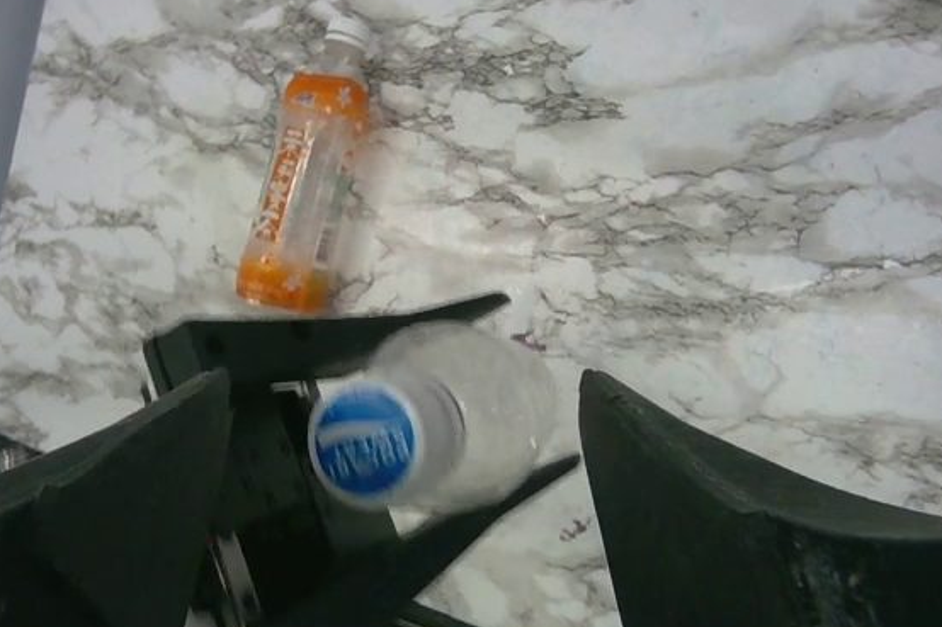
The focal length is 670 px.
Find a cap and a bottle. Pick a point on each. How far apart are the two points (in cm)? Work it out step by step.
Cap: at (346, 28), depth ~ 48.0 cm
Bottle: at (289, 269), depth ~ 47.5 cm
Difference across the image ~ 17.9 cm
Depth difference = 48.0 - 47.5 = 0.5 cm
Distance = sqrt(difference across the image**2 + depth difference**2) = sqrt(17.9**2 + 0.5**2) = 17.9 cm
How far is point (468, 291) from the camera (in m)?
0.493
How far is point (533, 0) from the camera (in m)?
0.486
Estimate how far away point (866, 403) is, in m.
0.411
